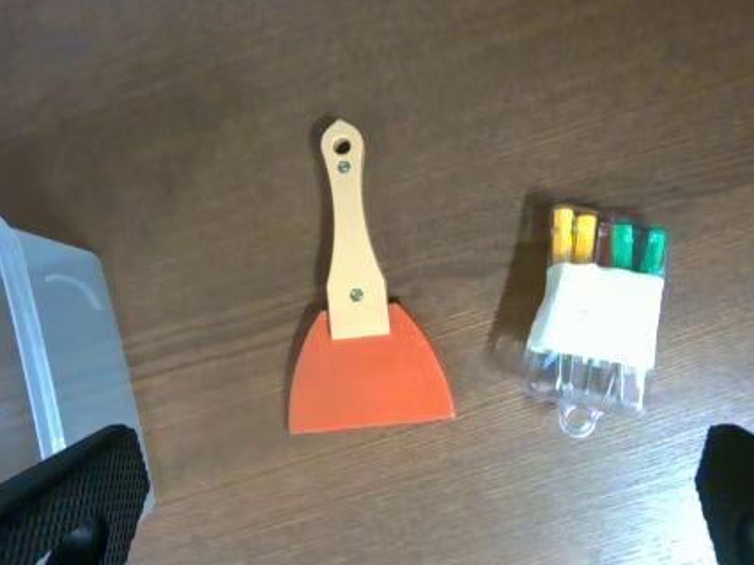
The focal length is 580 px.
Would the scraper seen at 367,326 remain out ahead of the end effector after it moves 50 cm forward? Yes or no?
no
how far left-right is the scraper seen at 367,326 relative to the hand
left by 2.8 cm
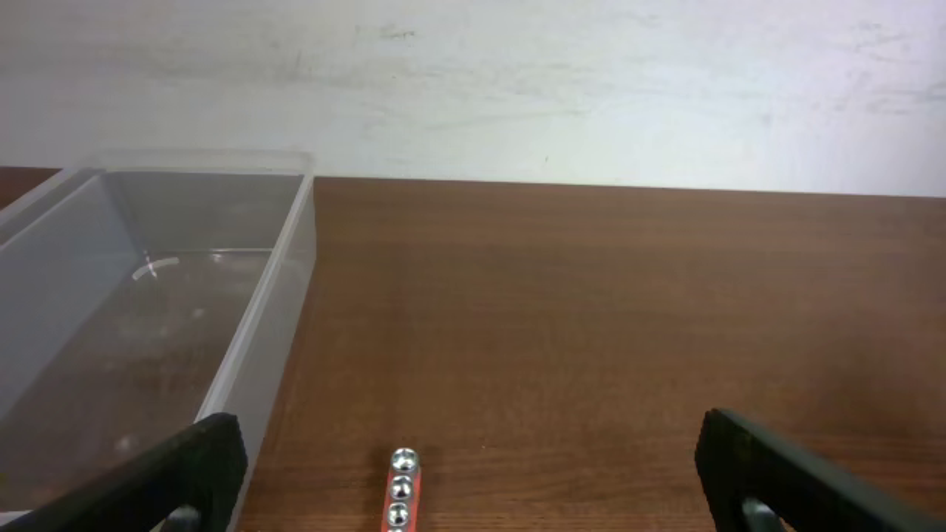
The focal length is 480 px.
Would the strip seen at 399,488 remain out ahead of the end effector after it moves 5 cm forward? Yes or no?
yes
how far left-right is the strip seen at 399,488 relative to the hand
left by 4.1 cm
